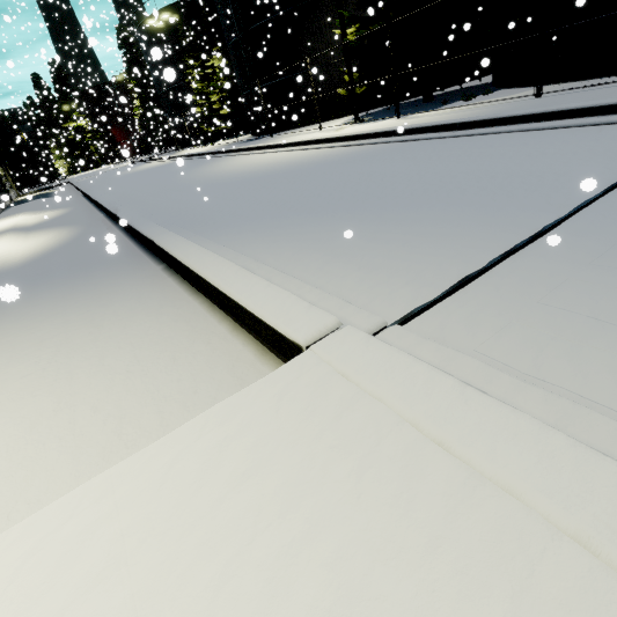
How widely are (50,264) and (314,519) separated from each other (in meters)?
9.21

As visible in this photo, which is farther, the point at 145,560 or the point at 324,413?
the point at 324,413

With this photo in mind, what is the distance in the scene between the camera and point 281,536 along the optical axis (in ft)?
4.54

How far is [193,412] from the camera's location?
9.15 ft

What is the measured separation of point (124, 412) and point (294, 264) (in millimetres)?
2339

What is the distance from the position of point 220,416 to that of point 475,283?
2.29 m

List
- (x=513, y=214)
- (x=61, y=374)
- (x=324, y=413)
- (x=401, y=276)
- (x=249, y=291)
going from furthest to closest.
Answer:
(x=513, y=214) > (x=61, y=374) > (x=401, y=276) > (x=249, y=291) > (x=324, y=413)

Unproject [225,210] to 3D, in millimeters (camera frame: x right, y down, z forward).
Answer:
(-1822, -2141, 7894)

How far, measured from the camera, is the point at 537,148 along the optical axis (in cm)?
626

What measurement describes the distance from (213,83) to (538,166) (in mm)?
34534

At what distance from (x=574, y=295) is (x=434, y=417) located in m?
1.72

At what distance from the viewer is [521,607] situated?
1.09 meters

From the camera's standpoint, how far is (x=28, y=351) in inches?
172

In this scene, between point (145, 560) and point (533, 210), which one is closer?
point (145, 560)

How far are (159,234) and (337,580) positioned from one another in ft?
19.3

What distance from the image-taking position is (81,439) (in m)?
2.80

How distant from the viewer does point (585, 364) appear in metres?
2.12

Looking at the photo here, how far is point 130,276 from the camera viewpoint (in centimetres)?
613

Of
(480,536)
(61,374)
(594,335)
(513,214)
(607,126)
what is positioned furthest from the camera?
(607,126)

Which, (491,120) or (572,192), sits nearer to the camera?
(572,192)

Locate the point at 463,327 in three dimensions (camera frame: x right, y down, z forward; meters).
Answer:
(1.08, 0.13, 2.65)

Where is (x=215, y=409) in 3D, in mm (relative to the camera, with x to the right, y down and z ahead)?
(-521, 559, 2054)

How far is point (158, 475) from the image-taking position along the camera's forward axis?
5.71 ft
